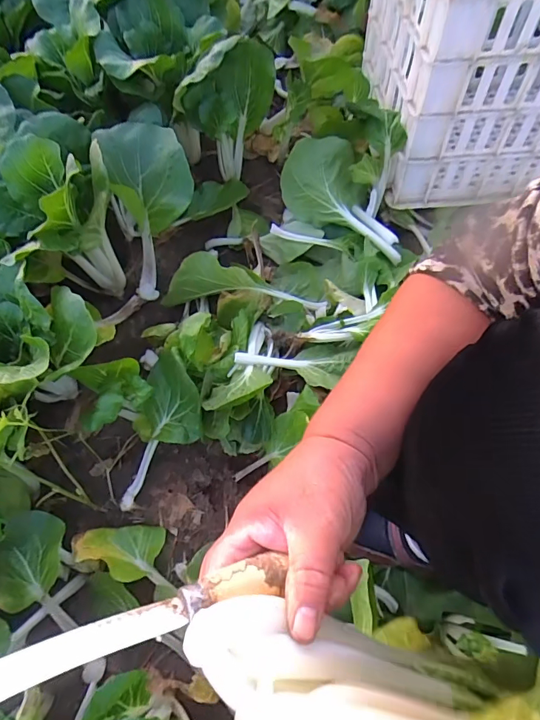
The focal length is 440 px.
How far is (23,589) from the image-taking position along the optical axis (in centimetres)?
48.5

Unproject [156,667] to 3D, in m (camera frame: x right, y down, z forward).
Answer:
(-0.131, 0.353, 0.502)

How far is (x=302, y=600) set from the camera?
0.212 m

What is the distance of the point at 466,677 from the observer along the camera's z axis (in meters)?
0.261

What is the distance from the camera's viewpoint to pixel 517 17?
1.577ft

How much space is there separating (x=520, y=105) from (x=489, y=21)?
0.124 m

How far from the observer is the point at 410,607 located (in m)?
0.500

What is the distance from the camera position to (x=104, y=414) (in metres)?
0.482

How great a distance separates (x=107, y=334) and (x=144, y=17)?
0.464 m

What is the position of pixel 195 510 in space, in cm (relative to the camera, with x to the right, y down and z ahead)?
(-9.7, 19.4, 56.5)

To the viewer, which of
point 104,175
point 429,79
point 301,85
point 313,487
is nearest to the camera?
point 313,487

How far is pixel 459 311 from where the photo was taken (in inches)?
11.86

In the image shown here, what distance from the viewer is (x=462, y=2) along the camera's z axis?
475mm

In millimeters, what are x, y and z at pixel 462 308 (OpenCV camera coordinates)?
(133, -36, 302)

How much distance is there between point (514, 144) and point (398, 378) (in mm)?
517

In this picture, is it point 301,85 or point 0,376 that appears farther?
point 301,85

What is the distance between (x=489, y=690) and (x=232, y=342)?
1.494 feet

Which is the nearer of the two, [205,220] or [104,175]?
[104,175]

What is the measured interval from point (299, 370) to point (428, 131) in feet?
1.183

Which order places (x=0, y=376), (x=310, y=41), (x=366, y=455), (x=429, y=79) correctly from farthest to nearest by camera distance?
(x=310, y=41) > (x=429, y=79) > (x=0, y=376) > (x=366, y=455)

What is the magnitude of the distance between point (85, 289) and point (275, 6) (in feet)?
2.614

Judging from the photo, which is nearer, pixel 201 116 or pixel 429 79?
pixel 429 79

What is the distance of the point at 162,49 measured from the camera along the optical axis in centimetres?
66.3
